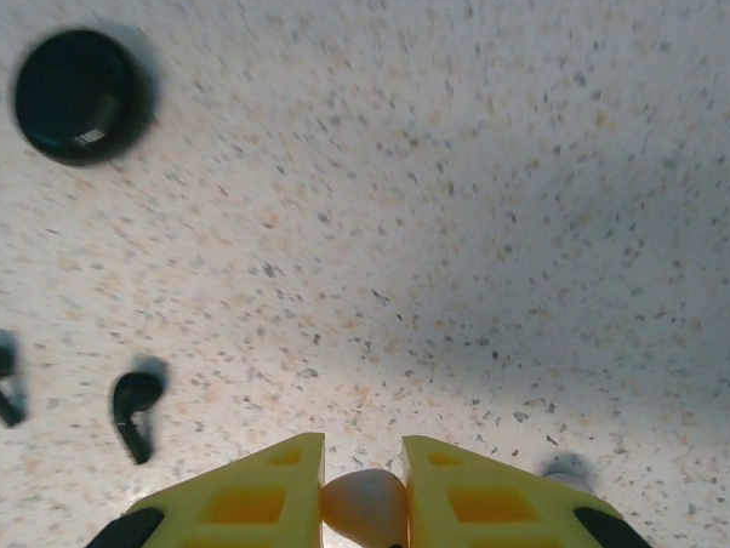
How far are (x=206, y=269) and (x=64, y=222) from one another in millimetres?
61

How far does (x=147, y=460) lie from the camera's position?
0.536ft

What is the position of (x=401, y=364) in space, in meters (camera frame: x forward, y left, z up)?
(0.159, -0.012, -0.030)

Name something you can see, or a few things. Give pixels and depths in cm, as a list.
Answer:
- round black plastic case [80, 96]: 16.3 cm
- pale pink earbud [363, 502]: 8.6 cm

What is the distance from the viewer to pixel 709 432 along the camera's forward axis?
145 mm

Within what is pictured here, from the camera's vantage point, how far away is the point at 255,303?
167 millimetres

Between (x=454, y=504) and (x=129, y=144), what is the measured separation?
170mm

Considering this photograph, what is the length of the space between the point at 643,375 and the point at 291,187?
0.132 metres

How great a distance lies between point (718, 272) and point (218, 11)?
0.642 ft

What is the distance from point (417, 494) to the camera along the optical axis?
67 mm

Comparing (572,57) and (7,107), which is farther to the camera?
(7,107)

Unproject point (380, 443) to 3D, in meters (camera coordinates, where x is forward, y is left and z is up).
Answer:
(0.157, -0.005, -0.056)

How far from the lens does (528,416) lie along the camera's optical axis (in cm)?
15.2

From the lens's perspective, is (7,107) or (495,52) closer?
(495,52)

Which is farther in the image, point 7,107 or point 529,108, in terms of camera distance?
point 7,107

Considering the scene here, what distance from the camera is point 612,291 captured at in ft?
0.501

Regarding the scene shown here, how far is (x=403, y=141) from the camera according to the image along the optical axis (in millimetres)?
166

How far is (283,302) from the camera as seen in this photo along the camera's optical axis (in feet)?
0.543
